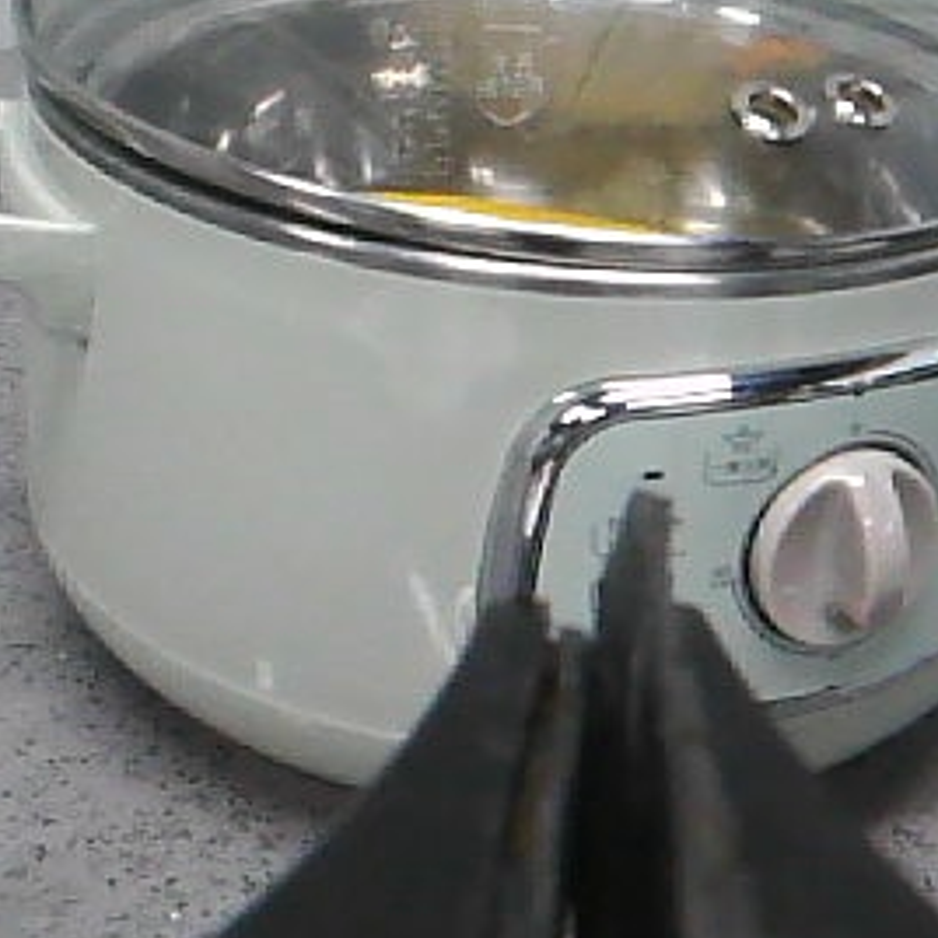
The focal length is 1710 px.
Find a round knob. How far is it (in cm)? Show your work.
Location: (845, 540)
Endpoints: (769, 622), (920, 471)
Size in the image = √((920 - 769)² + (622 - 471)²) = 214 px
True size ≈ 3.9 cm
Distance from the camera = focal length · true size / size in the image = 1710 · 3.9 / 214 = 31.2 cm
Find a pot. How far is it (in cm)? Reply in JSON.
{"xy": [442, 215], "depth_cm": 29.0}
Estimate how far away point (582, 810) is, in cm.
11.7
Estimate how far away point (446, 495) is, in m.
0.304
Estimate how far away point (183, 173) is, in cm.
30.9
